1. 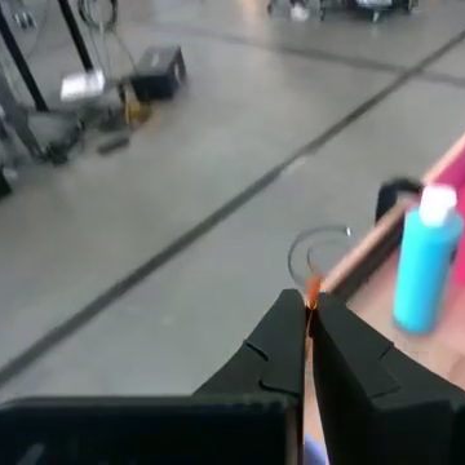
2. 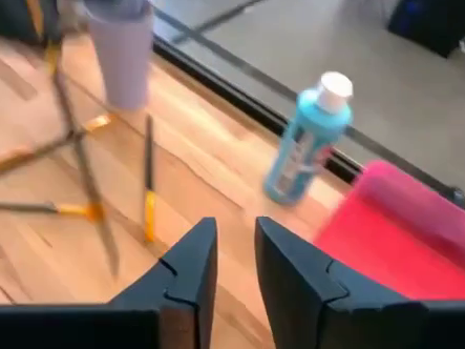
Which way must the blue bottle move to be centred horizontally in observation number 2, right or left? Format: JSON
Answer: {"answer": "left"}
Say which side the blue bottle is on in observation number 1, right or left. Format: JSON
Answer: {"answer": "right"}
